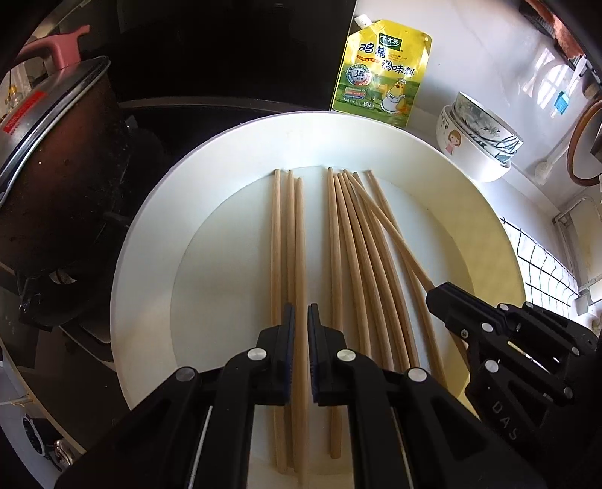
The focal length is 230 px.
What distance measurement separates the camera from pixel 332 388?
0.224 feet

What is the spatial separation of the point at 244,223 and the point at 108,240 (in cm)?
12.4

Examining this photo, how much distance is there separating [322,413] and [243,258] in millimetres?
122

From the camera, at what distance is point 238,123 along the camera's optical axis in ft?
0.888

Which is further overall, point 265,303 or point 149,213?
point 265,303

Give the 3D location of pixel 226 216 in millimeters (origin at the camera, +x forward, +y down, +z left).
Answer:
(175, -28, 59)

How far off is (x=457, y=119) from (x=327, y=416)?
358 mm

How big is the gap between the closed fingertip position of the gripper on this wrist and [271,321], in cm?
2.6

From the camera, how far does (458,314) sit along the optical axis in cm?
10.2

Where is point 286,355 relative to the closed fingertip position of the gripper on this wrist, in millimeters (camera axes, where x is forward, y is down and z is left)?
(-50, 4, 5)

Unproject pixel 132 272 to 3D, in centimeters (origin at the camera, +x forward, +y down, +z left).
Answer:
(10.1, 1.1, 9.2)

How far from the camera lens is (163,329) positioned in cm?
12.7

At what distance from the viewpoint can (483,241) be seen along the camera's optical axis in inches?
6.52

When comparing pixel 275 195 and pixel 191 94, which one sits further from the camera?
pixel 191 94

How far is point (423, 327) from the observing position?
0.156 m

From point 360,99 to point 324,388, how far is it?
1.179 ft

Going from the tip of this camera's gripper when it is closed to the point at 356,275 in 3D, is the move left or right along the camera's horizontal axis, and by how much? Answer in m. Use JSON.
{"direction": "right", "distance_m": 0.040}

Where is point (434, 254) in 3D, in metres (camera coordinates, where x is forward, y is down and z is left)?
(0.187, 0.002, -0.123)

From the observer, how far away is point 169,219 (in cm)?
13.1

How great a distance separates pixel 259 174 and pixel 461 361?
24.2 cm

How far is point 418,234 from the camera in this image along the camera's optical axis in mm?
193

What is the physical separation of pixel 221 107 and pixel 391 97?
258 millimetres

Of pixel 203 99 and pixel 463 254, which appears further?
pixel 203 99

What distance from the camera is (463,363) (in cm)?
14.5

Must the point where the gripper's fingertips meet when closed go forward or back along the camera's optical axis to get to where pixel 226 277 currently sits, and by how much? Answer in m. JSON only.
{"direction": "forward", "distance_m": 0.025}

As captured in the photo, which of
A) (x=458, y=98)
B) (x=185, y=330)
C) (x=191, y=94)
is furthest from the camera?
(x=191, y=94)

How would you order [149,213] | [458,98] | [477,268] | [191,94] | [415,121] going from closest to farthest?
[149,213] → [477,268] → [458,98] → [191,94] → [415,121]
